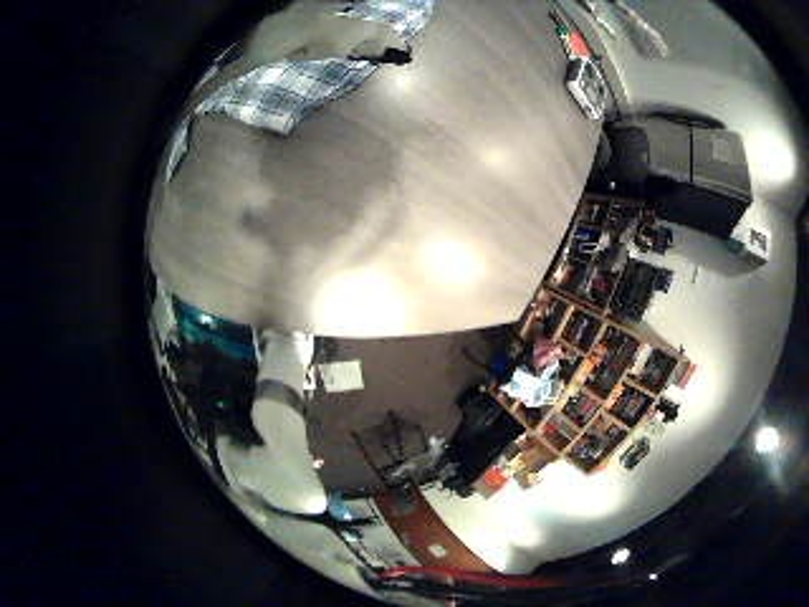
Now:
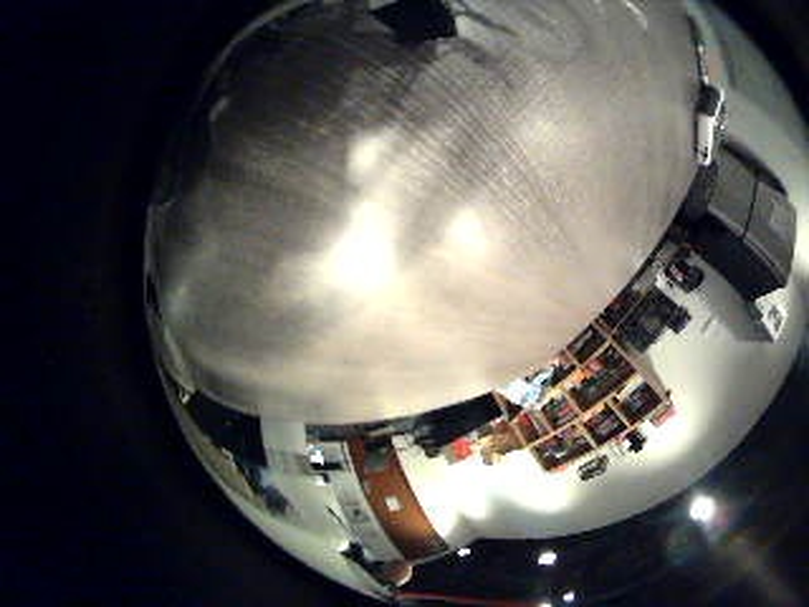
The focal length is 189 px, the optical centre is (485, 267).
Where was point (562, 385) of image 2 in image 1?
[575, 380]
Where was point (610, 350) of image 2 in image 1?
[610, 330]
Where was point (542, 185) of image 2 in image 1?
[444, 129]
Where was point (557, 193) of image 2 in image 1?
[453, 132]
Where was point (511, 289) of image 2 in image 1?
[447, 180]
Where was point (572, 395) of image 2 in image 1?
[588, 387]
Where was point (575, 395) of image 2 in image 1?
[591, 387]
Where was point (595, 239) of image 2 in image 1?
[492, 159]
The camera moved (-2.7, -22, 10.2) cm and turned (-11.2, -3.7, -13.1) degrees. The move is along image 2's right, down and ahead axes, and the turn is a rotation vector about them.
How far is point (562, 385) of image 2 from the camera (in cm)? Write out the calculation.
Same point in image 1: (575, 380)
Lens distortion: too large to triangulate
Depth by eye: about 162.9 cm
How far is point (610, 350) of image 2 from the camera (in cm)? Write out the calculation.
Same point in image 1: (610, 330)
Lens distortion: too large to triangulate
Depth by eye: about 151.4 cm
